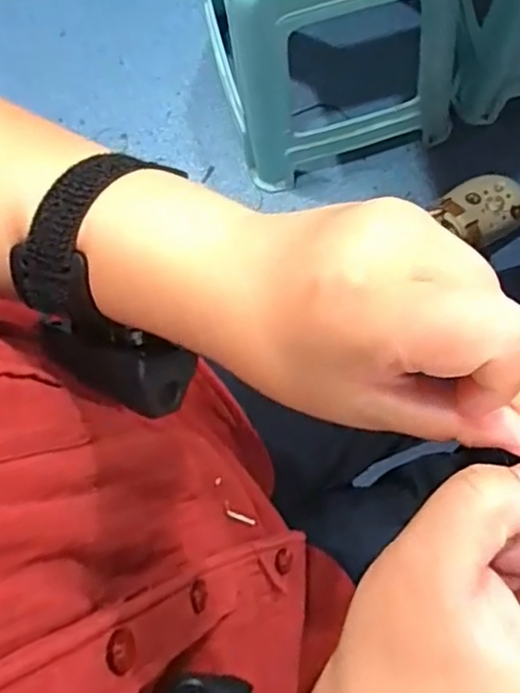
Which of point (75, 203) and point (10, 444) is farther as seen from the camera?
point (75, 203)

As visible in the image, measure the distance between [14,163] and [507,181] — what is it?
84.1 centimetres

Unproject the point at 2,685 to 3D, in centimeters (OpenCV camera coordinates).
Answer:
(-6.4, 8.5, 19.4)

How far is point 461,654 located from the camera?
0.179m

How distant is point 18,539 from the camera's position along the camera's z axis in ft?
0.695

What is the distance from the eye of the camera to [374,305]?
0.166 meters

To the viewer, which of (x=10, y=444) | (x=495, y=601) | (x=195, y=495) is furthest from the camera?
(x=195, y=495)

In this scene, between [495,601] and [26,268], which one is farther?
[26,268]

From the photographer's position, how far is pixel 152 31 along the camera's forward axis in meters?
1.133

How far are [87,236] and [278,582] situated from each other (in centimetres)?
21.4

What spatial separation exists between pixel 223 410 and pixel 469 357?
0.917 ft

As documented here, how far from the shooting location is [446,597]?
18.3cm

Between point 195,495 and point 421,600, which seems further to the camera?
point 195,495

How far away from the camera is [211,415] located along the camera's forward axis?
42.0cm

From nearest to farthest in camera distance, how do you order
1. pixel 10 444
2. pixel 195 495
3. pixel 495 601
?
pixel 495 601 < pixel 10 444 < pixel 195 495

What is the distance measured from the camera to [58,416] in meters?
0.251

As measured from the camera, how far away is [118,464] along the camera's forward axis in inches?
10.70

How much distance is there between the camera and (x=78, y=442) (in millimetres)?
255

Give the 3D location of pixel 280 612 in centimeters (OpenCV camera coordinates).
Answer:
(1.5, 13.6, 36.7)

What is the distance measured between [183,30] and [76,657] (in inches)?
43.79

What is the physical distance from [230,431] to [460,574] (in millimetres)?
256

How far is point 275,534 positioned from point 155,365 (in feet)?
0.428

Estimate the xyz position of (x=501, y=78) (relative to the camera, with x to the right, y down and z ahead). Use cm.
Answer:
(36.5, -40.8, 89.8)
